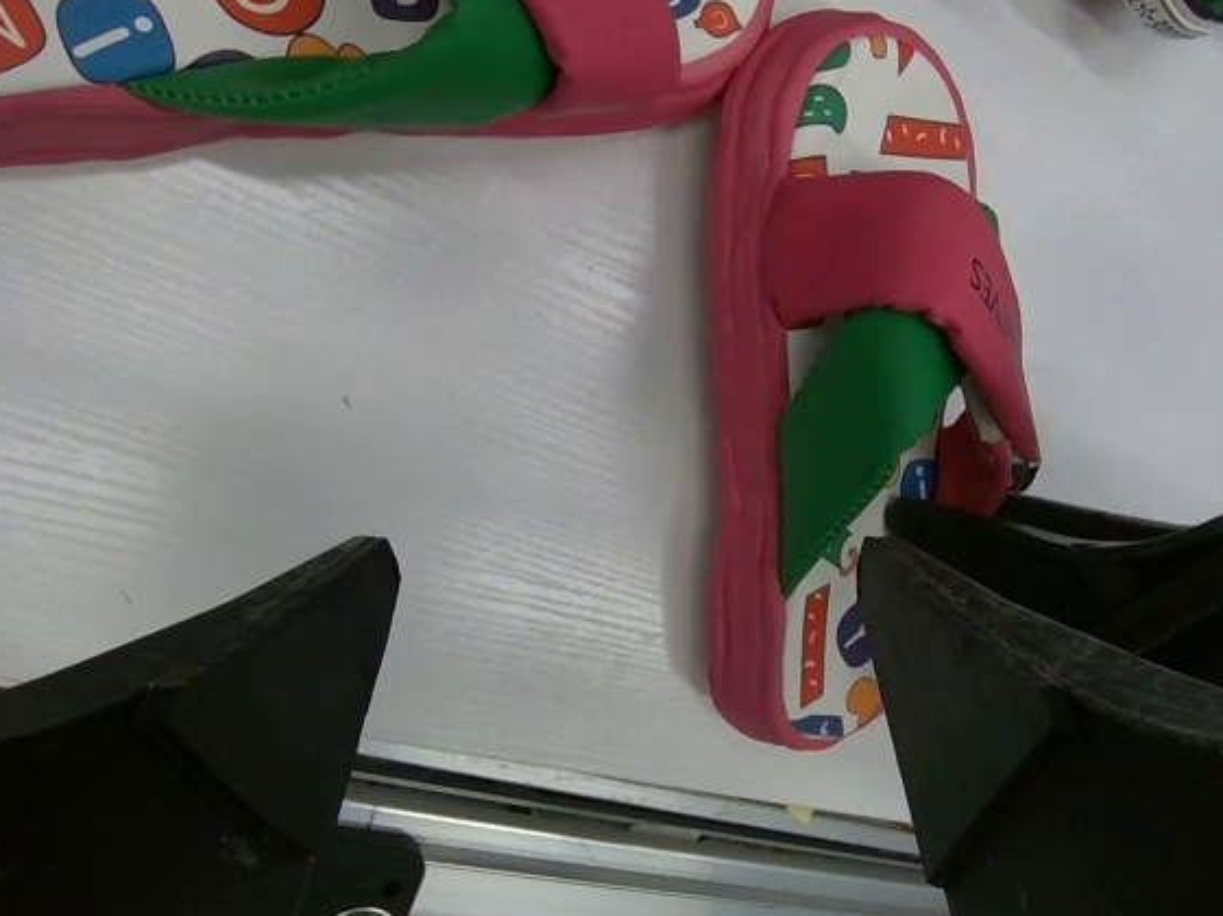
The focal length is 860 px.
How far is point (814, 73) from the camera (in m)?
0.254
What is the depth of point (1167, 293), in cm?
39.8
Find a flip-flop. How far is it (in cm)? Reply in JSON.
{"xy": [849, 217], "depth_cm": 24.0}
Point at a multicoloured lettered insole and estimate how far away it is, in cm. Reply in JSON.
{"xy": [64, 5], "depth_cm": 18.9}
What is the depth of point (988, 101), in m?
0.337
